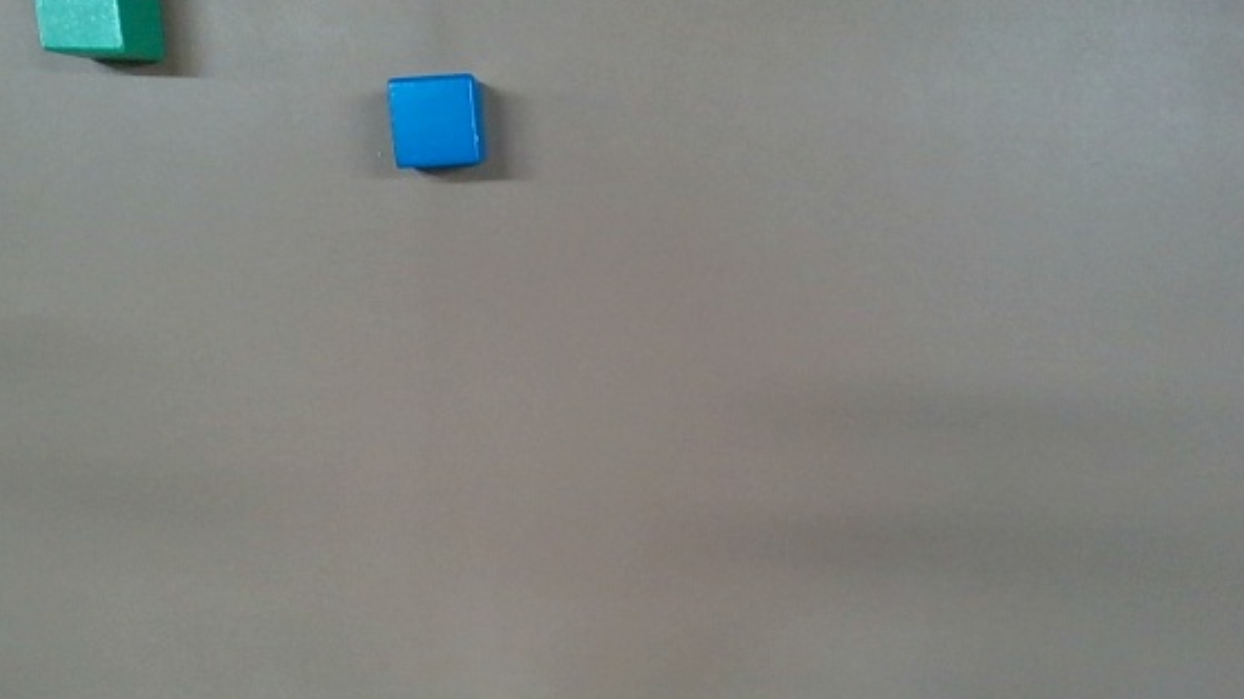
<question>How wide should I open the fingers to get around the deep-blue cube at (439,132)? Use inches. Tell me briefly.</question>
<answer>The width of the deep-blue cube at (439,132) is 2.1 inches.</answer>
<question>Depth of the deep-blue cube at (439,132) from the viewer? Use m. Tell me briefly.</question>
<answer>The estimated depth of the deep-blue cube at (439,132) from the camera is 0.503 metres.</answer>
